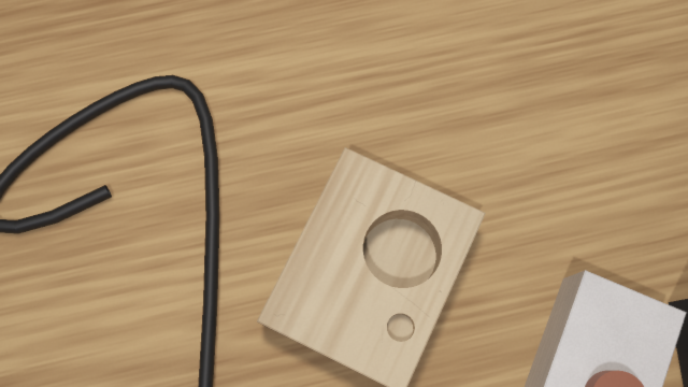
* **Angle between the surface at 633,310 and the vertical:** 90 degrees
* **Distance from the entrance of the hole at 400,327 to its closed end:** 0.6 cm
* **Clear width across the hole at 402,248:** 2.9 cm
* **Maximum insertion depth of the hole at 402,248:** 1.8 cm
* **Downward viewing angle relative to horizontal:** 77 degrees
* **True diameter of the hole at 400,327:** 1.0 cm
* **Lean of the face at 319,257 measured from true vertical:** 90 degrees
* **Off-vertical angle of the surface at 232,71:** 90 degrees
